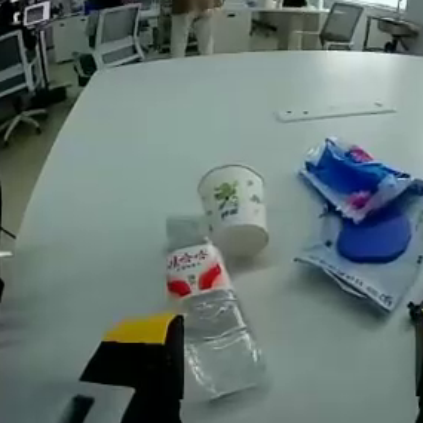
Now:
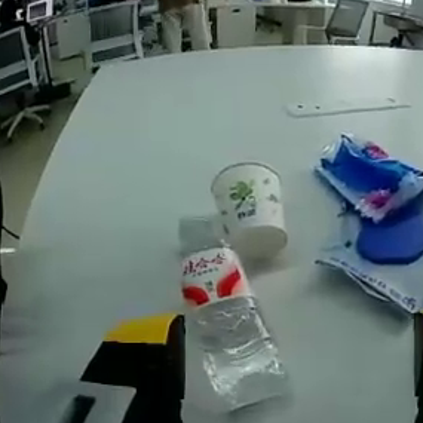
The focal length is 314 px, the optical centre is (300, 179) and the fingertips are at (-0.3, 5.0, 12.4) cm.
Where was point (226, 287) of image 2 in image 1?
[207, 280]
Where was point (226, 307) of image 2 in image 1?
[207, 299]
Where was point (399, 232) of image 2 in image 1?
[380, 232]
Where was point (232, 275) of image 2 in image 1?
[213, 269]
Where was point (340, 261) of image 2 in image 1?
[319, 260]
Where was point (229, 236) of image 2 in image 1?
[212, 234]
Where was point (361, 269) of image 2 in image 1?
[339, 267]
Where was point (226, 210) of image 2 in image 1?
[211, 210]
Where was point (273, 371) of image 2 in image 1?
[251, 362]
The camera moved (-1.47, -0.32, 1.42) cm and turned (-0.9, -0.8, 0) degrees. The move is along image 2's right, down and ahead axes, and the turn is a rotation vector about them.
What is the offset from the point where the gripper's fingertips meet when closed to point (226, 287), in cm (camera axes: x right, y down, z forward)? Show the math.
Same point in image 1: (207, 280)
Lens distortion: too large to triangulate
Depth by eye ≈ 20.3 cm
Right of the camera ≈ -5.1 cm
Down from the camera ≈ 7.4 cm
Offset = (right, down, depth) − fingertips = (-5.1, 7.4, 20.3) − (-0.3, 5.0, 12.4) = (-4.8, 2.4, 7.9) cm
Between the fingers? no
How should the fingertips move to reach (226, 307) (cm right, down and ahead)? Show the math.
Same point in image 1: (207, 299)
Lens distortion: too large to triangulate
Depth by eye ≈ 19.0 cm
Right of the camera ≈ -4.9 cm
Down from the camera ≈ 8.4 cm
Offset = (right, down, depth) − fingertips = (-4.9, 8.4, 19.0) − (-0.3, 5.0, 12.4) = (-4.6, 3.4, 6.6) cm
Between the fingers? no
